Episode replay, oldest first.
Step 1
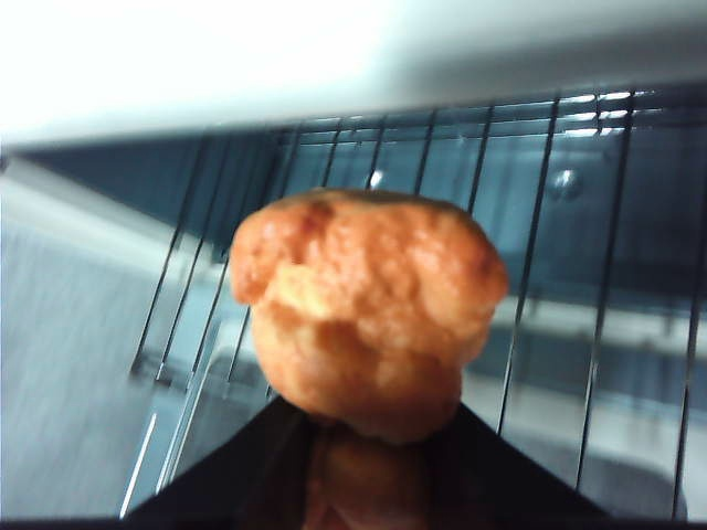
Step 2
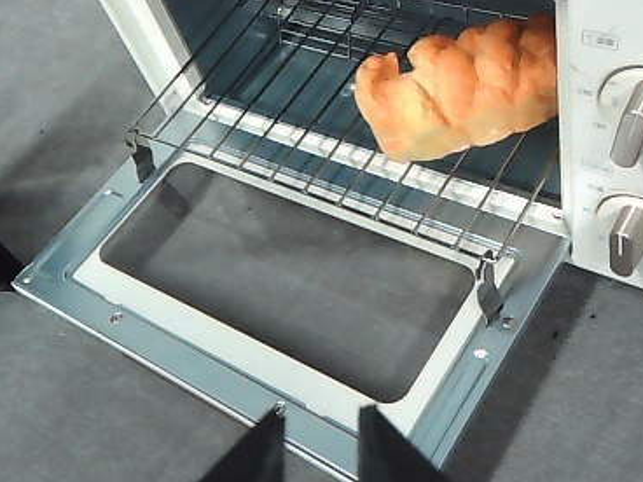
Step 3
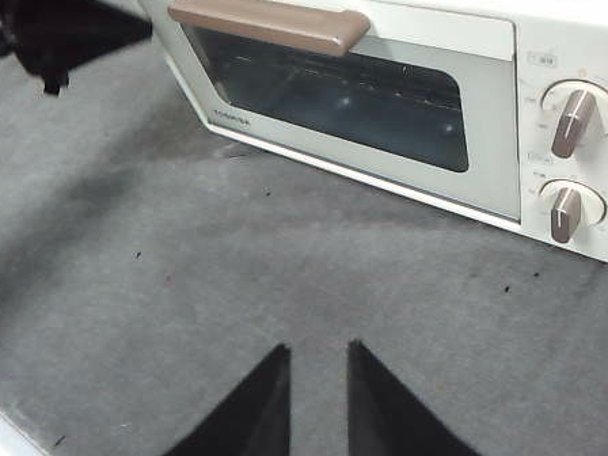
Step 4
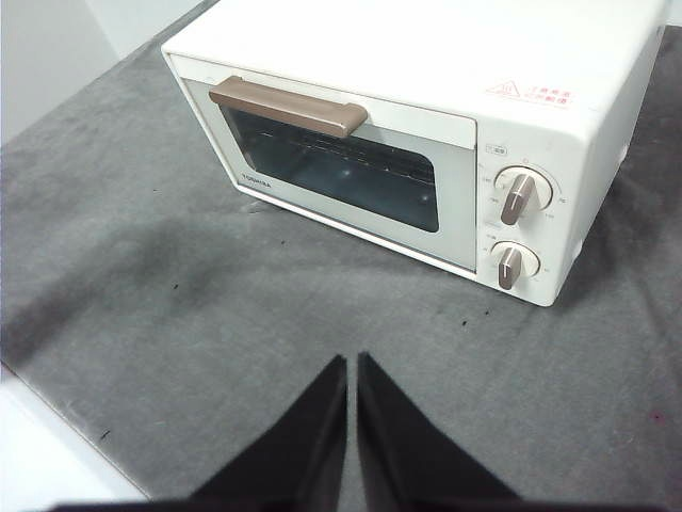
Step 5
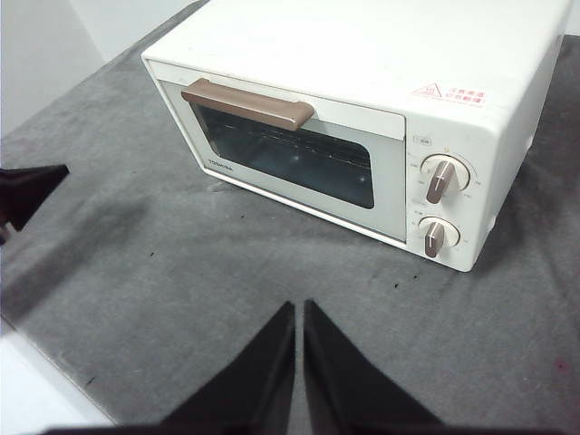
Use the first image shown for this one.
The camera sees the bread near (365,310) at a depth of 0.080m.
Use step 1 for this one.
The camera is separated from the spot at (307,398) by 0.083m.
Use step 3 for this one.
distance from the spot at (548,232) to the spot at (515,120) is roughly 0.095m
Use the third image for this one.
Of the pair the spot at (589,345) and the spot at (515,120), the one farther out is the spot at (589,345).
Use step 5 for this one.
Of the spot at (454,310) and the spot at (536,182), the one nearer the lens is the spot at (454,310).
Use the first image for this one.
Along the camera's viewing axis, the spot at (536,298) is 0.227m out.
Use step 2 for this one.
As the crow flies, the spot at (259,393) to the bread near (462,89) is 0.186m.
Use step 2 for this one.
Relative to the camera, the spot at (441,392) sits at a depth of 0.386m.
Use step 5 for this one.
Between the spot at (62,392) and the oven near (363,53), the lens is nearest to the oven near (363,53).
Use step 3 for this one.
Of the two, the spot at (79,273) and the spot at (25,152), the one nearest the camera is the spot at (79,273).
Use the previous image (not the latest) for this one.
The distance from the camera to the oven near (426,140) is 0.327m.
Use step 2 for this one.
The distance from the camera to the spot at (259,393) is 0.412m.
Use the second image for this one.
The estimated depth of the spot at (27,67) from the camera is 0.695m.
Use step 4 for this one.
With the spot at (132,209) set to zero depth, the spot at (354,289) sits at -0.139m.
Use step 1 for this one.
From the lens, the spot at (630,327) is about 0.206m away.
